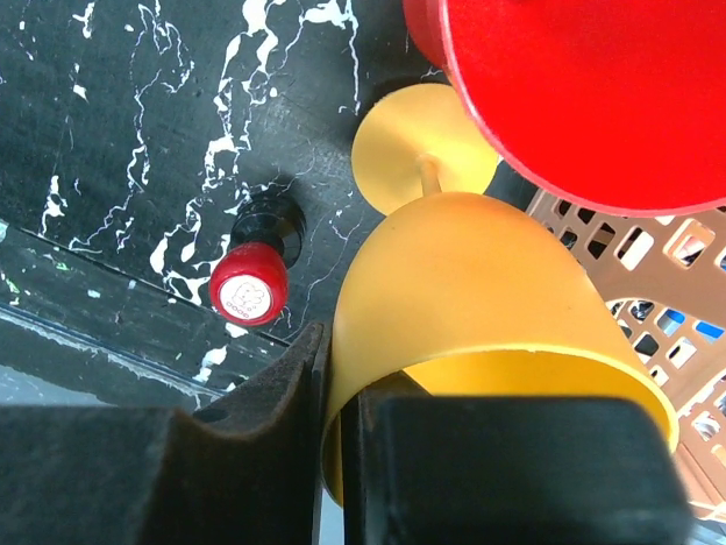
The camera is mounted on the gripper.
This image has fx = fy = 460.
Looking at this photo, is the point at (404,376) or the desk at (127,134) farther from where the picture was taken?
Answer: The desk at (127,134).
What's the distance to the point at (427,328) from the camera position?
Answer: 8.6 centimeters.
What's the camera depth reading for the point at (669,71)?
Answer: 10.6 centimeters.
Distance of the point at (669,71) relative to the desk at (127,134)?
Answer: 23.9 centimeters.
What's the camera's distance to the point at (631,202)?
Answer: 8.7 centimeters.
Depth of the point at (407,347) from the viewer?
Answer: 8.5 centimeters.
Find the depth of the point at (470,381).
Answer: 15.4 centimeters.
